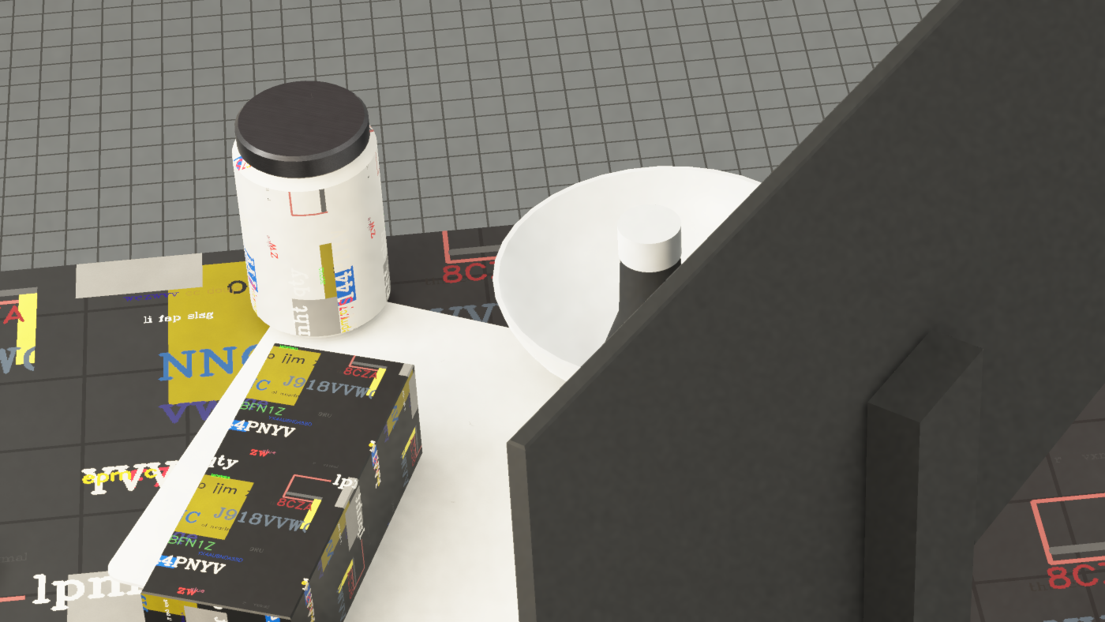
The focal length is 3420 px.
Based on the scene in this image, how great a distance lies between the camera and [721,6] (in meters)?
3.306

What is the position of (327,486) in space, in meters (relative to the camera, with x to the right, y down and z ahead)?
(-0.113, 0.088, 1.721)

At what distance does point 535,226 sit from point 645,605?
0.619 meters

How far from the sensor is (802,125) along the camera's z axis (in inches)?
124.16

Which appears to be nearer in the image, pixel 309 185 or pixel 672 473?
pixel 672 473

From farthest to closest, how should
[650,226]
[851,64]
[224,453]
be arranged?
1. [851,64]
2. [224,453]
3. [650,226]

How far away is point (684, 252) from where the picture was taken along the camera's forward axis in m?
1.932

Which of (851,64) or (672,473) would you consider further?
(851,64)

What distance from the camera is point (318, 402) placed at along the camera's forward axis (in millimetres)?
1772

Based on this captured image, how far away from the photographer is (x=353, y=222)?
1.864m

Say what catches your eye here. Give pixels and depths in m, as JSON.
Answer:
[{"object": "box", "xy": [294, 494], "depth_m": 1.718}]

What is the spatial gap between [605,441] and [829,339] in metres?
0.175

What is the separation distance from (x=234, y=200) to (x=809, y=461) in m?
1.754

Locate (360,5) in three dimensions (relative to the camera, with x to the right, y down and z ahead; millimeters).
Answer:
(-187, -297, 3334)

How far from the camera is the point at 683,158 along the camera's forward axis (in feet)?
10.245

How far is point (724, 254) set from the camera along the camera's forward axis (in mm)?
1265

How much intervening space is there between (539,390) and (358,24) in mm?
1488

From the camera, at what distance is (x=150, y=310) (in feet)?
6.363
